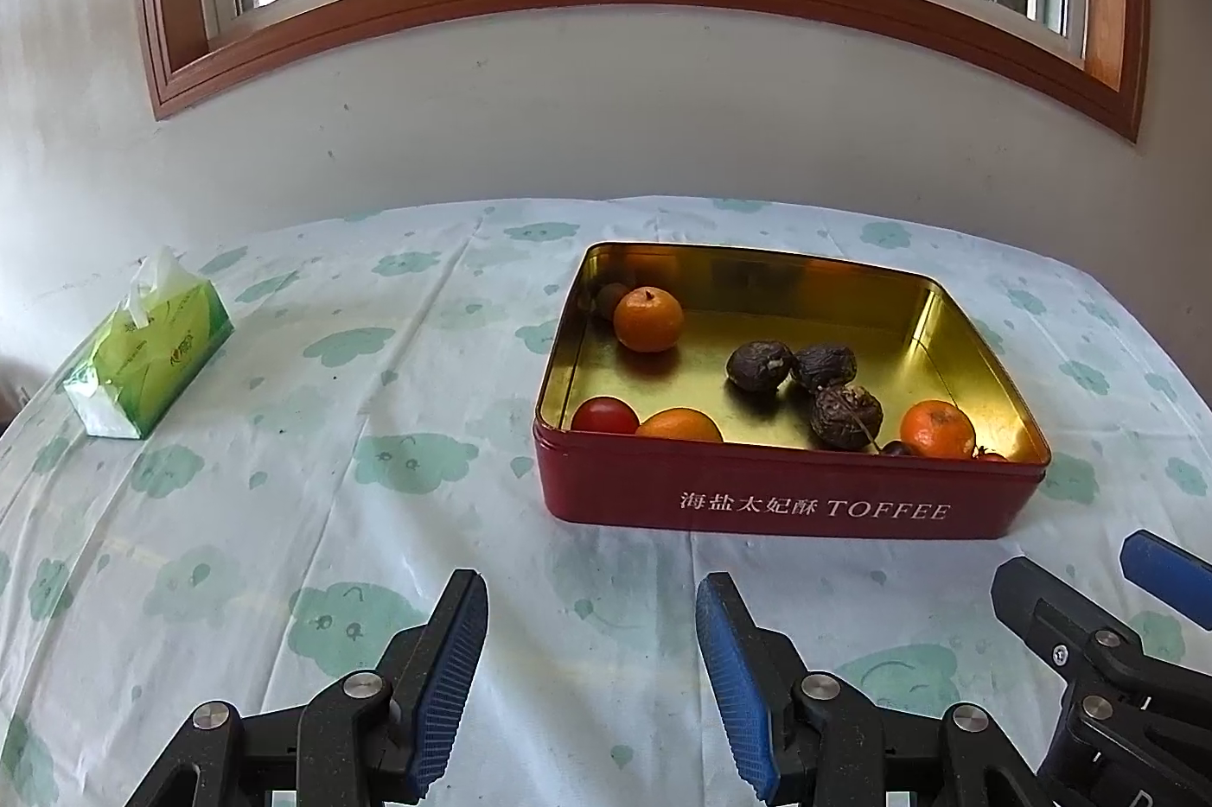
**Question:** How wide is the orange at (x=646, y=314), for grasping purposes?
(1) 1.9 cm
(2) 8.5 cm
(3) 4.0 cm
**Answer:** (3)

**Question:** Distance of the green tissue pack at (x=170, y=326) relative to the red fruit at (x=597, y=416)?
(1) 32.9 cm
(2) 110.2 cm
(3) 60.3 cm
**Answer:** (1)

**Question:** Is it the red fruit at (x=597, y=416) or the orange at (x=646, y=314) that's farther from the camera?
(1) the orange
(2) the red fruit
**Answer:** (1)

